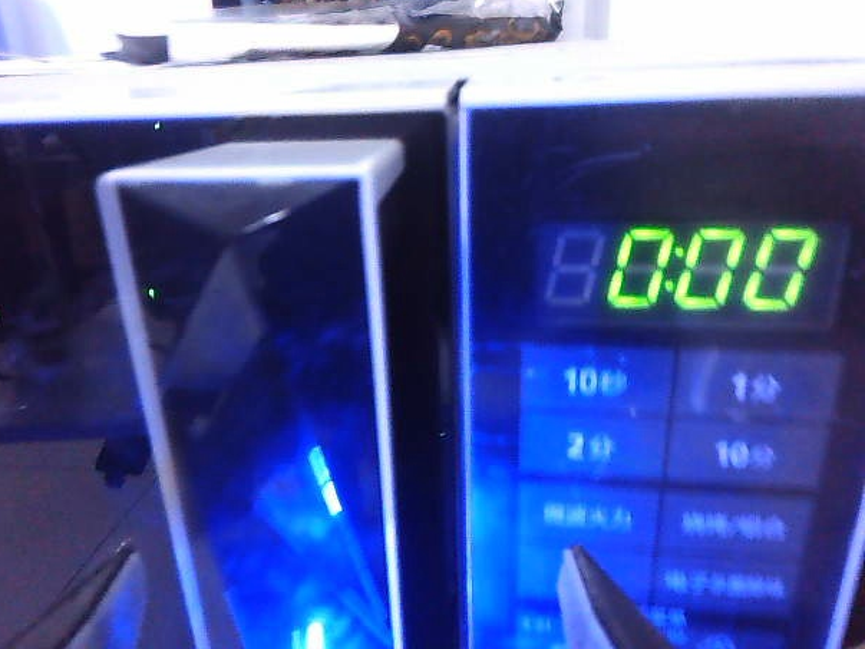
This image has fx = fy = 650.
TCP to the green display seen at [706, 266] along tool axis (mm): 39
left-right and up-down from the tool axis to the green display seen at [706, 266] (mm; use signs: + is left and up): (-59, 28)
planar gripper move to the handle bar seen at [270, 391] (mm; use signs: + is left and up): (13, 18)
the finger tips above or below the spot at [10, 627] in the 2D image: above
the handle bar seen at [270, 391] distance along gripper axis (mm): 15
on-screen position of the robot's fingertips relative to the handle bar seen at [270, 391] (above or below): below
